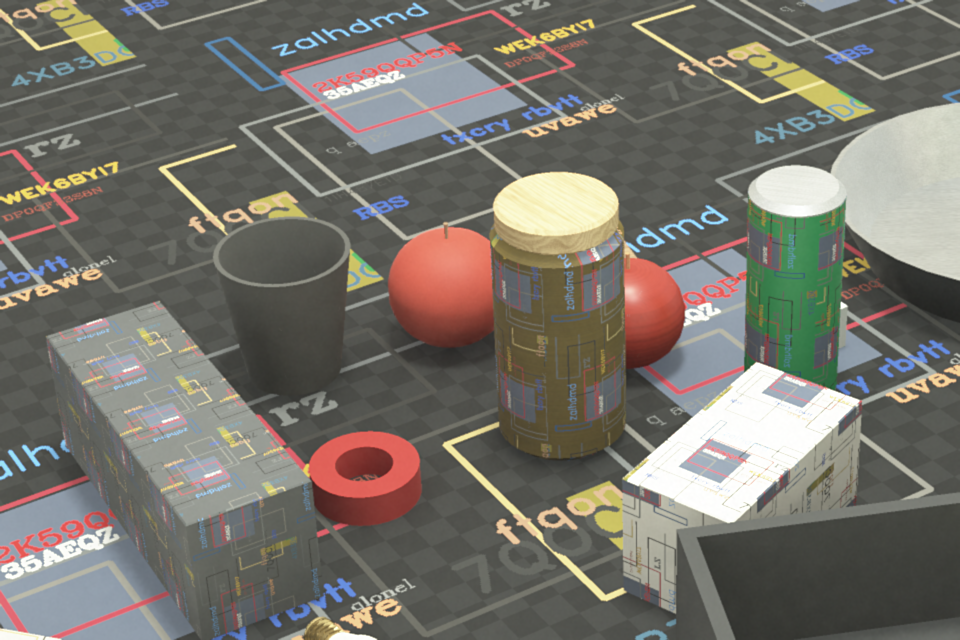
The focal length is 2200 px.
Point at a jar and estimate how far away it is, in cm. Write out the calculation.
Location: (559, 315)
Edges: (555, 172), (563, 460)
Span in the image = √((563 - 555)² + (460 - 172)²) = 288 px
Actual span ≈ 15.9 cm
Distance = focal length · actual span / span in the image = 2200 · 15.9 / 288 = 121.5 cm
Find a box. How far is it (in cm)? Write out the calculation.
Location: (738, 470)
Edges: (623, 543), (860, 401)
Span in the image = √((860 - 623)² + (543 - 401)²) = 276 px
Actual span ≈ 14.4 cm
Distance = focal length · actual span / span in the image = 2200 · 14.4 / 276 = 114.8 cm
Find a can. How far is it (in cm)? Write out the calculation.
Location: (795, 273)
Edges: (746, 276), (841, 279)
Span in the image = √((841 - 746)² + (279 - 276)²) = 95 px
Actual span ≈ 5.2 cm
Distance = focal length · actual span / span in the image = 2200 · 5.2 / 95 = 120.4 cm
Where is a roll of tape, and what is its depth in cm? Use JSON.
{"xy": [365, 495], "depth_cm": 116.9}
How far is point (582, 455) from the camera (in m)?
1.212
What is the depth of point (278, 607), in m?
1.117
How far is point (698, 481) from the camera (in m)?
1.078
